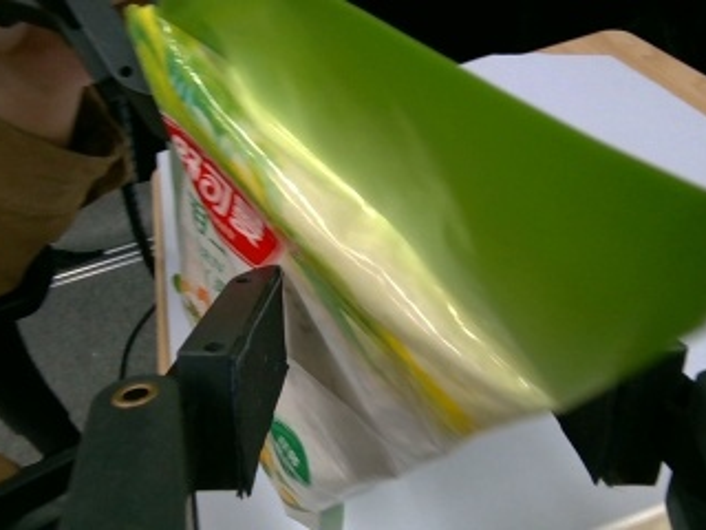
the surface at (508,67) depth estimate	527 mm
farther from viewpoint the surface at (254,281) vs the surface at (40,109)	the surface at (40,109)
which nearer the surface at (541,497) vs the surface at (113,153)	the surface at (541,497)
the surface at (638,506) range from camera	240 mm
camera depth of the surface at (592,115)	452 mm
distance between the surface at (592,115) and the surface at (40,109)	446 mm
